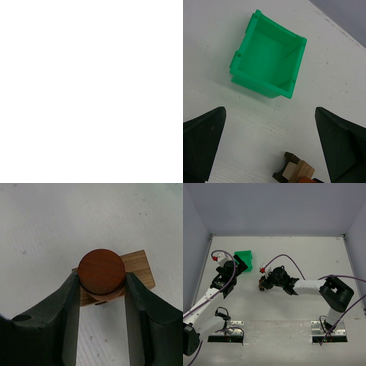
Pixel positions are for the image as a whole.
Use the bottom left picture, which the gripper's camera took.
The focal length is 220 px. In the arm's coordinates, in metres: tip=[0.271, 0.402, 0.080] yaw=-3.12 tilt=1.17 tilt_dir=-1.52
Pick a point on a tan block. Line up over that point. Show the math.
Tan block: pixel (140, 268)
Where the gripper would land: (104, 271)
Error right in the image: about 0.027 m
Error up in the image: about 0.008 m
Image right, in the arm's axes = (cos(yaw), sin(yaw)) = (cos(-3.12), sin(-3.12)) = (-1.000, -0.022)
Image up, in the arm's axes = (-sin(yaw), cos(yaw)) = (0.022, -1.000)
Move = error right * image right + error up * image up = 0.027 * (-1.000, -0.022) + 0.008 * (0.022, -1.000) = (-0.027, -0.009) m
Target = tip + move = (0.271, 0.402) + (-0.027, -0.009) = (0.244, 0.393) m
Length of the move = sqrt((-0.027)^2 + (-0.009)^2) = 0.028 m
Lined up already (within 0.02 m)? 0.028 >= 0.02, so no
